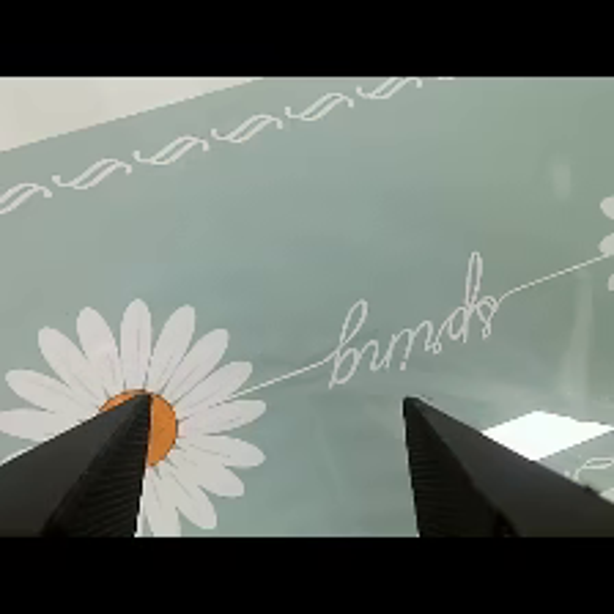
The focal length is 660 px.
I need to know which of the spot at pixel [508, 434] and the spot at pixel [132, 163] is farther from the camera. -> the spot at pixel [508, 434]
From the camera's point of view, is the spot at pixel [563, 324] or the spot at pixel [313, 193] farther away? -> the spot at pixel [563, 324]
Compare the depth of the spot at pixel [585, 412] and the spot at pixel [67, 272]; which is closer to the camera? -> the spot at pixel [67, 272]
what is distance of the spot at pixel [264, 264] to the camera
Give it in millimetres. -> 305 millimetres
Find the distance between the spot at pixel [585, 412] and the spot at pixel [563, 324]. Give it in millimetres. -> 54 millimetres
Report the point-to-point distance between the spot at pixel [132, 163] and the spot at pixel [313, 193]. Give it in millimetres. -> 82 millimetres
